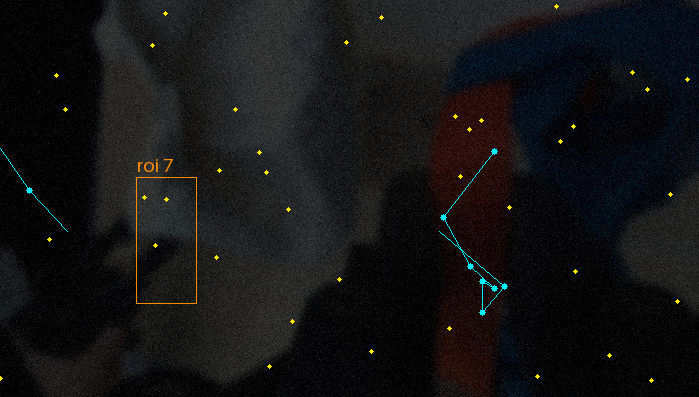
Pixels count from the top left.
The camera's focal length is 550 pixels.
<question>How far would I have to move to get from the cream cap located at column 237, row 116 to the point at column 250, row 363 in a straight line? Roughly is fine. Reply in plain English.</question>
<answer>They're about 36 centimetres apart.</answer>
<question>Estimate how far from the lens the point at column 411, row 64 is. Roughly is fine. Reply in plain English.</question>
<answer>46 centimetres.</answer>
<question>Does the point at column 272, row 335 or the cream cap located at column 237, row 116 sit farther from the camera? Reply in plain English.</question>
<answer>The point at column 272, row 335 is further.</answer>
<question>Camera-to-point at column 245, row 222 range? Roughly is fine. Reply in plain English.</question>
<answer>31 centimetres from the camera.</answer>
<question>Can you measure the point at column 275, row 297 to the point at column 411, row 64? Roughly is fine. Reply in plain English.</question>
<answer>Close to 26 centimetres.</answer>
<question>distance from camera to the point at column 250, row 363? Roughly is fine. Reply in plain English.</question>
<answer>57 centimetres, roughly.</answer>
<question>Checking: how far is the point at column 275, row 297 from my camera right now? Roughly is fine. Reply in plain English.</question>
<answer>Maybe 55 centimetres.</answer>
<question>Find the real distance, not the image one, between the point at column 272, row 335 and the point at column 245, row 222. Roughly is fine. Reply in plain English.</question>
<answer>Roughly 27 centimetres.</answer>
